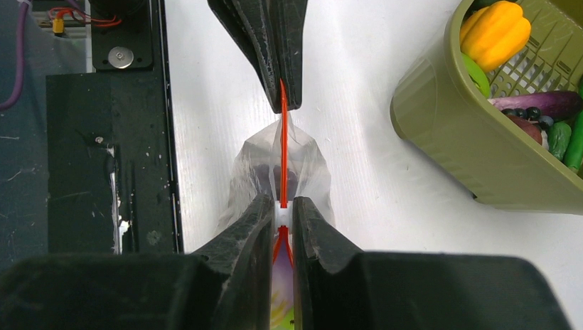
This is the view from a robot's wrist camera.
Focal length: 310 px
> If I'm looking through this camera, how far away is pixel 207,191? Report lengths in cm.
around 37.5 cm
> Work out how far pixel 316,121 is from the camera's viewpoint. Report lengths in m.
around 0.415 m
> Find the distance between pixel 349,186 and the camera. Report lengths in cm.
around 40.6 cm
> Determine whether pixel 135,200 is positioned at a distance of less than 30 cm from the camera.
nope
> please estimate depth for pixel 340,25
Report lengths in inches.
around 17.7 in
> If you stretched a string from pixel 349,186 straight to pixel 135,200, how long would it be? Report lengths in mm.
around 265 mm
